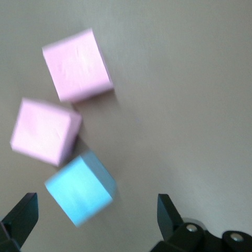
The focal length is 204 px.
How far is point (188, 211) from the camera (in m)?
0.294
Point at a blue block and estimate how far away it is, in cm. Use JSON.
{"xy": [80, 190], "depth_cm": 24.5}
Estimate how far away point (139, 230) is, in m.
0.303
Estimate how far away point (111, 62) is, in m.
0.286
